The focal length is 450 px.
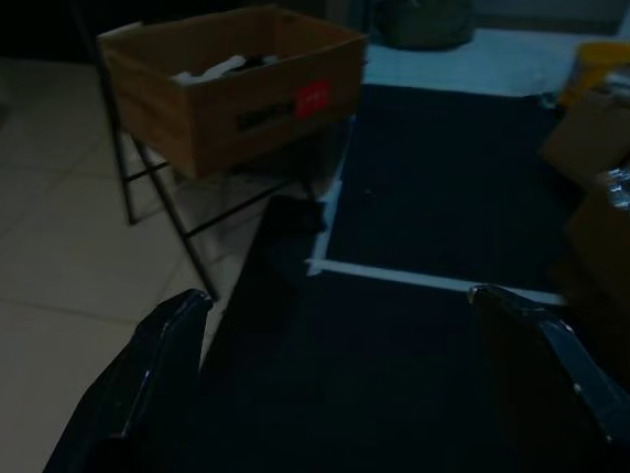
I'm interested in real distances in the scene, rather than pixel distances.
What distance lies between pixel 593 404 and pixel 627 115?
145.6 centimetres

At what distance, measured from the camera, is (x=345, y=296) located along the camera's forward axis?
3.525 feet

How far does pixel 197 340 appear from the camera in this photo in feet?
0.32

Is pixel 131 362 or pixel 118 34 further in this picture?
pixel 118 34

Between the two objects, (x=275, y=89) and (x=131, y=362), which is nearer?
(x=131, y=362)

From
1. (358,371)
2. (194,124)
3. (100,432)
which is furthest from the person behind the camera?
(358,371)

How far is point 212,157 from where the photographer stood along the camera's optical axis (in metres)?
0.80

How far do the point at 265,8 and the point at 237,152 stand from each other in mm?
413

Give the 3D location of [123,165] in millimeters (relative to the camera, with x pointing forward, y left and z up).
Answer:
(1142, 484, 179)

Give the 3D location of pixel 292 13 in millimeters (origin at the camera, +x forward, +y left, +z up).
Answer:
(1015, 50, 497)

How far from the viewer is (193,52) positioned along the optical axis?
3.190 feet

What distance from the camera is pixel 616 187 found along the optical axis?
0.89 m

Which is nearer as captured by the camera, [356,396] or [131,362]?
[131,362]

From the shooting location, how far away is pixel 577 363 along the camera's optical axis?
74 mm

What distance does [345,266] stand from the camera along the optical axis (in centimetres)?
115.5

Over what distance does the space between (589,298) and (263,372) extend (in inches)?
28.56

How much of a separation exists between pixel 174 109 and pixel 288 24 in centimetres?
43.5

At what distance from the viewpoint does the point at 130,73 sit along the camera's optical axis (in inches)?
31.46

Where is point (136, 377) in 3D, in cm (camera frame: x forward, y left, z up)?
(7.4, 3.0, -2.3)

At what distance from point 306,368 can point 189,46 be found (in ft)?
2.37

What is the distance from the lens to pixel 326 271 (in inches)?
44.66

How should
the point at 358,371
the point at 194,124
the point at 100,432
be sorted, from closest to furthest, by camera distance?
1. the point at 100,432
2. the point at 194,124
3. the point at 358,371
